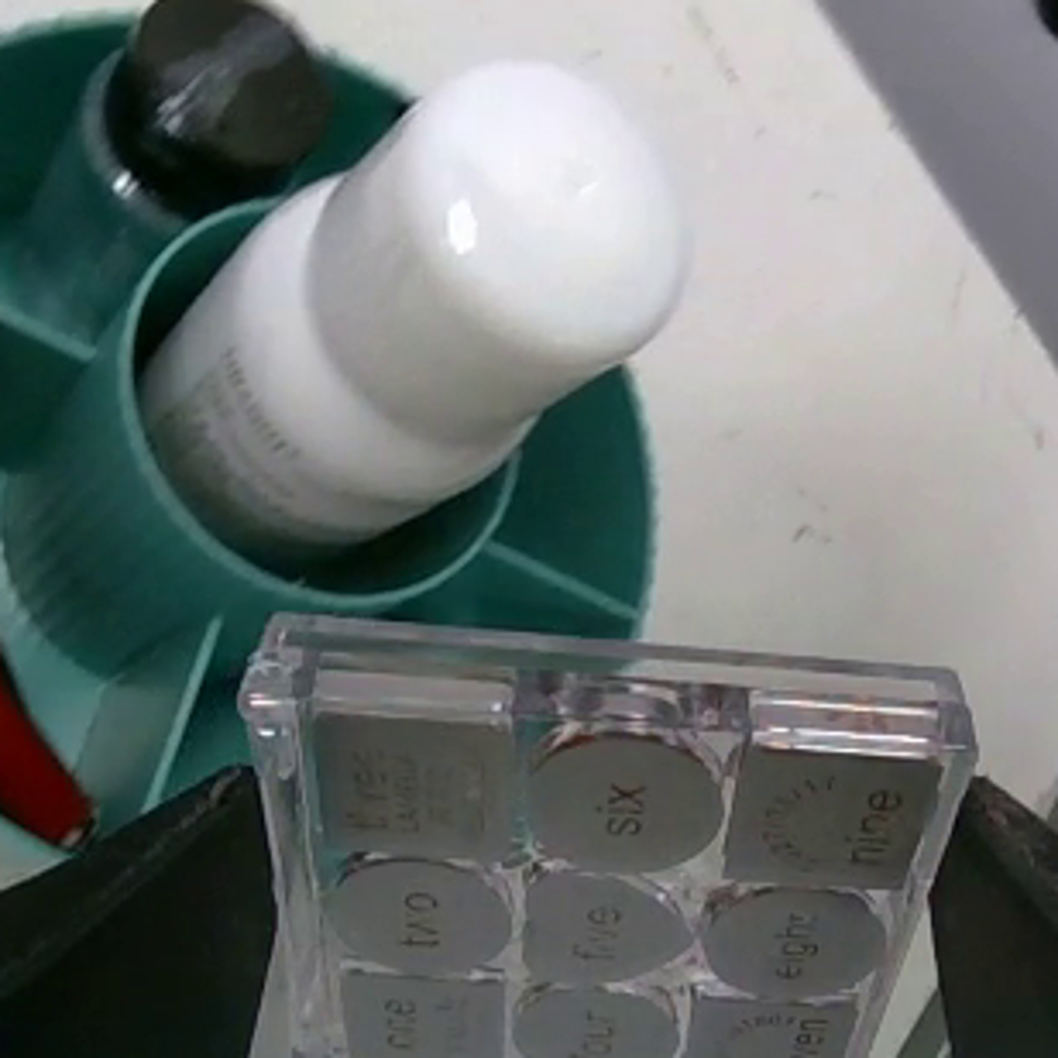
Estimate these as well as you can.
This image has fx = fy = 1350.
Query: Not the length, the width: how wide is the white bottle seen at <389, 331>?
Result: 4.0 cm
Query: Depth estimate for the square palette seen at <575, 860>, please.
Result: 13.7 cm
Query: Is the white bottle seen at <389, 331> nearer the camera than the teal round divided tub seen at <121, 613>, or is it the reverse?
Result: the white bottle
Query: How far do you reckon the teal round divided tub seen at <121, 613> is from the square palette seen at <575, 860>?
Result: 11.8 cm
